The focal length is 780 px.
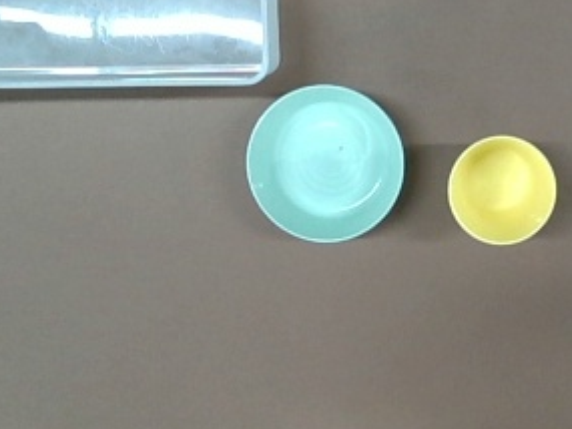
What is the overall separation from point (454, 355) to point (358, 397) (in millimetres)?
90

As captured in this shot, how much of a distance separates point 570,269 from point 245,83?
0.983ft

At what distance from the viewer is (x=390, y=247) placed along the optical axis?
0.638 m

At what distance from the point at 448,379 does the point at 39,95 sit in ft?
1.344

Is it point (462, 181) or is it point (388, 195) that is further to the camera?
point (388, 195)

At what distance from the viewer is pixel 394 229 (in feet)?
2.082

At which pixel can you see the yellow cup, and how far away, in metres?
(502, 189), 0.572 metres

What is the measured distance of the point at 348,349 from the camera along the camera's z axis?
0.657 metres

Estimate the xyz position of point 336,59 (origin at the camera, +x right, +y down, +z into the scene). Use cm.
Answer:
(4.1, -12.4, 62.1)

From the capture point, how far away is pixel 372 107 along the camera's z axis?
58.9 cm

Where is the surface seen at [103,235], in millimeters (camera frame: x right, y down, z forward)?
(-148, 18, 675)

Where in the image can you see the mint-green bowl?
[326, 163]

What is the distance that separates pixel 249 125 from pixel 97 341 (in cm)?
22.8

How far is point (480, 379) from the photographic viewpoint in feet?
2.106

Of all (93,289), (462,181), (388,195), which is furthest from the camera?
(93,289)

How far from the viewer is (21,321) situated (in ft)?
2.294

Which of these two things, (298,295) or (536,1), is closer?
(536,1)

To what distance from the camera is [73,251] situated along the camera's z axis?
0.682 metres

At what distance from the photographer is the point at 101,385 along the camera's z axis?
0.697m
